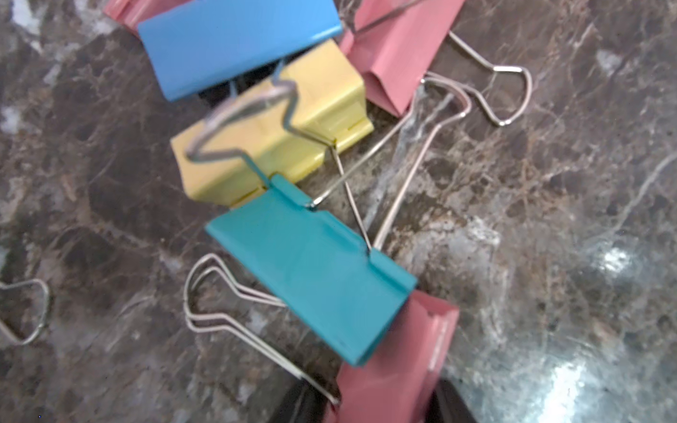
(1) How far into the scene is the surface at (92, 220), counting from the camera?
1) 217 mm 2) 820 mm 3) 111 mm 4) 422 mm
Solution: 3
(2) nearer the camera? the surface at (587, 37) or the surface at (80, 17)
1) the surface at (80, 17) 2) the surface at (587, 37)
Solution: 2
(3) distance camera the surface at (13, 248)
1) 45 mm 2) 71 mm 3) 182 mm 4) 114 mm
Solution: 4
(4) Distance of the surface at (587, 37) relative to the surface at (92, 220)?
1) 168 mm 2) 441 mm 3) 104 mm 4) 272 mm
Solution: 1
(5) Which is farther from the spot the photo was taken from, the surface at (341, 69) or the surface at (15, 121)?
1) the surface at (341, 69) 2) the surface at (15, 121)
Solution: 2
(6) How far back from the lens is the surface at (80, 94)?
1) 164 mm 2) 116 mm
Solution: 2
